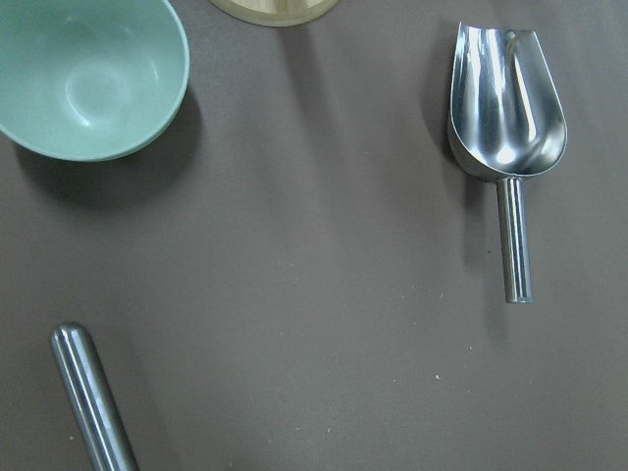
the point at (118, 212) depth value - 34 centimetres
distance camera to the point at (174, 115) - 30 centimetres
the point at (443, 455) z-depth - 36 centimetres
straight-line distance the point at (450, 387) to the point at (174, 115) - 30 centimetres
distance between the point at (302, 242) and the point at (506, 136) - 19 centimetres
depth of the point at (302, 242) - 36 centimetres
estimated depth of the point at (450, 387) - 37 centimetres
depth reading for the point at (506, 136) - 37 centimetres
